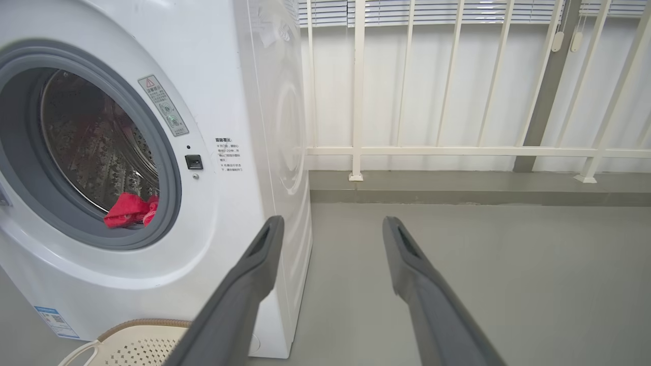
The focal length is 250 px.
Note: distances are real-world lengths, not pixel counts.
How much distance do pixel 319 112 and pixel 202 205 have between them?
1053mm

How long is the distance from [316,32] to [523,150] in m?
1.20

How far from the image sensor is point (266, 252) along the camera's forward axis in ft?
0.28

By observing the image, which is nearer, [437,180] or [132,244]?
[132,244]

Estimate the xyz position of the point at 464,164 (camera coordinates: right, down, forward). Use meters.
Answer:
(0.808, -0.225, 1.430)

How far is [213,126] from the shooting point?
0.32m

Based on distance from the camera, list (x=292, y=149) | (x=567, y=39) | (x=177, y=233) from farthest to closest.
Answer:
(x=567, y=39)
(x=292, y=149)
(x=177, y=233)

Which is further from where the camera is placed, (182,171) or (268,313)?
(268,313)

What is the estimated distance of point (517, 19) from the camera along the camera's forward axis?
102.6 centimetres

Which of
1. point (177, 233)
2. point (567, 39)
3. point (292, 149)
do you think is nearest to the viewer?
point (177, 233)

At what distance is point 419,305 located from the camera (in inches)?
2.83

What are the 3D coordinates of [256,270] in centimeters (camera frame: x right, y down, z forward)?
(-2.2, 2.2, 8.0)

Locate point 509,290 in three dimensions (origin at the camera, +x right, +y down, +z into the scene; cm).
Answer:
(56.4, 26.6, 74.0)

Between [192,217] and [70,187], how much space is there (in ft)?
1.08

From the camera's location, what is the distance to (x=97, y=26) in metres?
0.29

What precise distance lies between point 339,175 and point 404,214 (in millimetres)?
452

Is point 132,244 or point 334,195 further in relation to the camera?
point 334,195

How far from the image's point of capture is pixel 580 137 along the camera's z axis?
1.21 m

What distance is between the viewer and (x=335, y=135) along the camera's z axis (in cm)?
135.8

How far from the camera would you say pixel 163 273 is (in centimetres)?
47.8

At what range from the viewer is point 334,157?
1.44m

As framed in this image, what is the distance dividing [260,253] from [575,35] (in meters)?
1.71

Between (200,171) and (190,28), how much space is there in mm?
183
